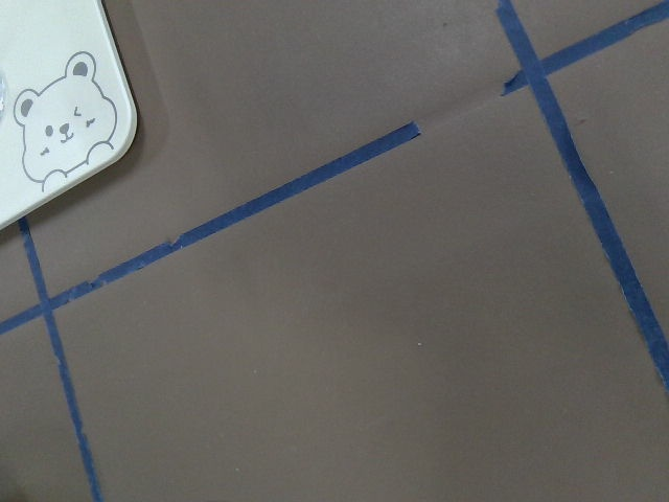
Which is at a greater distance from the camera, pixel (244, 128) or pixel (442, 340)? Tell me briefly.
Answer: Pixel (244, 128), I'd say.
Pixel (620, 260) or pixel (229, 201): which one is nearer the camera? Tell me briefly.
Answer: It's pixel (620, 260).
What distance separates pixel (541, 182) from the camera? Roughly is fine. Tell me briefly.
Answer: It's about 0.28 m away.
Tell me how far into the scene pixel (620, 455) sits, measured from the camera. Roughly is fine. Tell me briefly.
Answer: Roughly 0.26 m from the viewpoint.
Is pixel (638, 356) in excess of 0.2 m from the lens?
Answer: Yes
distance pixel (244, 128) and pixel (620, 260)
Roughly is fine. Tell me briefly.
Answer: My estimate is 0.25 m.
